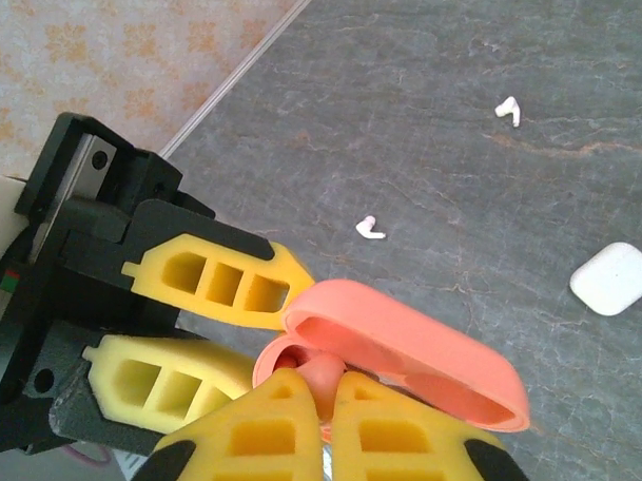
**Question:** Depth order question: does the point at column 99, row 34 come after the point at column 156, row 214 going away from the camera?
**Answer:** yes

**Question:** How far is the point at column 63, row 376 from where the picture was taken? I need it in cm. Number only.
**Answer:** 11

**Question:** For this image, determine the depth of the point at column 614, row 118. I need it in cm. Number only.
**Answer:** 39

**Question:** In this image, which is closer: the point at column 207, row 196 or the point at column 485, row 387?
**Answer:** point at column 485, row 387

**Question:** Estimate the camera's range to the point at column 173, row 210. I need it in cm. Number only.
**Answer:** 11

